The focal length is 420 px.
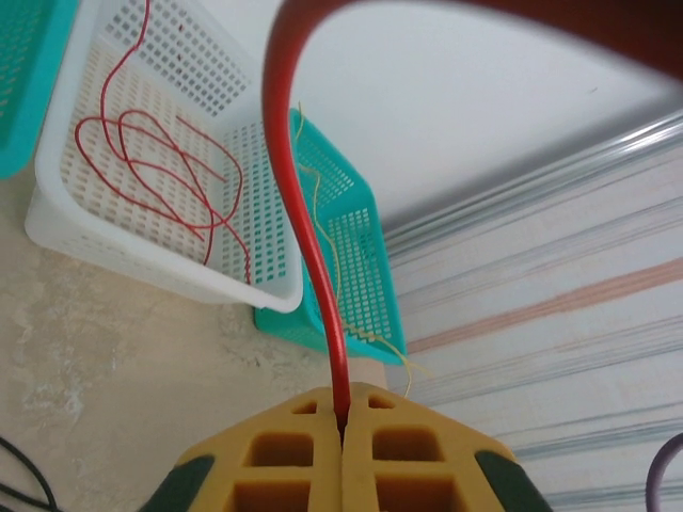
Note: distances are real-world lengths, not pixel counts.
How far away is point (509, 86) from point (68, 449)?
77.7 cm

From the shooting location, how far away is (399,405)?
0.080 metres

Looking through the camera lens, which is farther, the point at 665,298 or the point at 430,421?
the point at 665,298

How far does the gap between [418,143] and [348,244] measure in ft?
0.802

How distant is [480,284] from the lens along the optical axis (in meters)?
0.843

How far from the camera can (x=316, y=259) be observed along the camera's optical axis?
7.1cm

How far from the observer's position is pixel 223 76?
0.544 meters

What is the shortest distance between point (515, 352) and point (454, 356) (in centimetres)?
11.5

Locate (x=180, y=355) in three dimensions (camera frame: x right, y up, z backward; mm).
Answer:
(-154, -101, -409)

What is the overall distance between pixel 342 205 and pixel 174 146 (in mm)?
356

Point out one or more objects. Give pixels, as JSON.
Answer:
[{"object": "red cable", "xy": [305, 235]}]

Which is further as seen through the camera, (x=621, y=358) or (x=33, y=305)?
(x=621, y=358)

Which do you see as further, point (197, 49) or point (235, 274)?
point (197, 49)

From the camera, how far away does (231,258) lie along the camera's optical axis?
0.483 meters

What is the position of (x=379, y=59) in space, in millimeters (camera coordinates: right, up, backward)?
(65, 298, -635)

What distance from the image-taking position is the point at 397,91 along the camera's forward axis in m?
0.690

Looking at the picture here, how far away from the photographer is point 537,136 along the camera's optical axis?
835mm

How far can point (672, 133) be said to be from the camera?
74.6 centimetres
